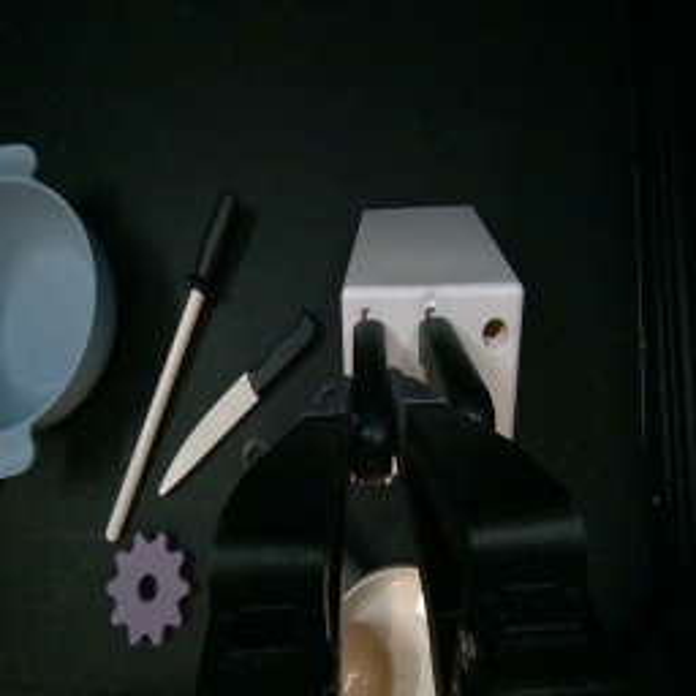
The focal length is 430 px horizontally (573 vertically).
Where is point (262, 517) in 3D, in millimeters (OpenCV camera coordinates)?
(-15, 23, 75)

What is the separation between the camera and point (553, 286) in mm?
299

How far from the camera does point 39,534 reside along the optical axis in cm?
29.5

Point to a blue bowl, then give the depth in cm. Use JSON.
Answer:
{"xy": [42, 286], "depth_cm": 30.7}

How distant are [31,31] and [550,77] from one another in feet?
1.35

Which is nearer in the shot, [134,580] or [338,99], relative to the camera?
[134,580]

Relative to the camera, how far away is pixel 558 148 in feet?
1.02

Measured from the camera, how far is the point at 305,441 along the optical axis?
100 millimetres

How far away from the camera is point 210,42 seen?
0.34 m

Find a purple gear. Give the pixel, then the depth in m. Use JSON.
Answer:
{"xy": [145, 580], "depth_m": 0.284}

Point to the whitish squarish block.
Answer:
(436, 281)

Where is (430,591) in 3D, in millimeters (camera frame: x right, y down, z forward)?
(20, 46, 105)

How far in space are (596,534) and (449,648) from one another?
22.9cm

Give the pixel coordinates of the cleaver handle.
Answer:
(428,352)

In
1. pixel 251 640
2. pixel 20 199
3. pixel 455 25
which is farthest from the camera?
pixel 455 25

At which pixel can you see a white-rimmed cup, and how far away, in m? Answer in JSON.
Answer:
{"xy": [379, 640], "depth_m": 0.252}

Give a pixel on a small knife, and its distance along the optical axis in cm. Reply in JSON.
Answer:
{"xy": [246, 395], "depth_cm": 29.1}

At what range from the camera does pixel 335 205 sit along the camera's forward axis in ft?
1.03

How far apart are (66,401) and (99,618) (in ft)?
0.38

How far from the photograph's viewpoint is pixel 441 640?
10.0cm

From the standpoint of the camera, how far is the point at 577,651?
6.4 cm

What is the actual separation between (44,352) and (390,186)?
0.866ft

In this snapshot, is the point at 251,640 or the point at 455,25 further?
the point at 455,25
